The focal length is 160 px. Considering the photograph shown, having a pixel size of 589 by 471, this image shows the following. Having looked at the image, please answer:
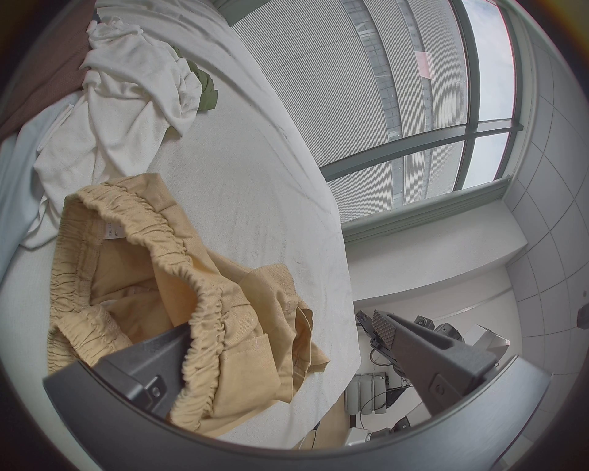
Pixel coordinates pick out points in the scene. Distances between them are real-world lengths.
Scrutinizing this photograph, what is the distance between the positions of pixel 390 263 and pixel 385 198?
2.636ft

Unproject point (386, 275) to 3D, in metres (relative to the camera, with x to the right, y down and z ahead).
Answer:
(1.128, 0.486, 1.737)

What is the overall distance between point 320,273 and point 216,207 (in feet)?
1.38

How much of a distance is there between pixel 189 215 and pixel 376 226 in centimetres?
192.6

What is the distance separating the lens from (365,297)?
1757 mm

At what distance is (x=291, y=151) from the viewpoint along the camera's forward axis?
2.053 feet

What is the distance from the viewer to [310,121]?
3.390ft

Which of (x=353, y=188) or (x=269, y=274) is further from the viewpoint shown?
(x=353, y=188)

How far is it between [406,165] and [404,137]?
0.861ft

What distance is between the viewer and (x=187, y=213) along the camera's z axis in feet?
0.57

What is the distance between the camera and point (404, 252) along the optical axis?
172.2 cm

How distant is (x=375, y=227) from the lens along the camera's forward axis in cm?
178.0

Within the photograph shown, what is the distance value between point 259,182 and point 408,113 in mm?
1445

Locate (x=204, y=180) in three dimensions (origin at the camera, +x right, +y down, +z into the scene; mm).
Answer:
(-131, -81, 206)

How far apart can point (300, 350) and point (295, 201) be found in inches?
16.13

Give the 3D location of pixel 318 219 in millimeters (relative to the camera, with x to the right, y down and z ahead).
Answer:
(110, -74, 713)

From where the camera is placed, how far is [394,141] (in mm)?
1132

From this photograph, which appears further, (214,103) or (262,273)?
(214,103)

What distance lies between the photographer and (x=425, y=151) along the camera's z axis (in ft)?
3.50

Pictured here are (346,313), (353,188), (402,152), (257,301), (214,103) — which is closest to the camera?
(257,301)

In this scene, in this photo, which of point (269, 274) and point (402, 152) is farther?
point (402, 152)

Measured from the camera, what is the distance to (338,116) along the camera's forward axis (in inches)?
39.17

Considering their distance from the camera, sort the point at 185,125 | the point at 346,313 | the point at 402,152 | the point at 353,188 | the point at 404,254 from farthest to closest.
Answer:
the point at 404,254, the point at 353,188, the point at 402,152, the point at 346,313, the point at 185,125
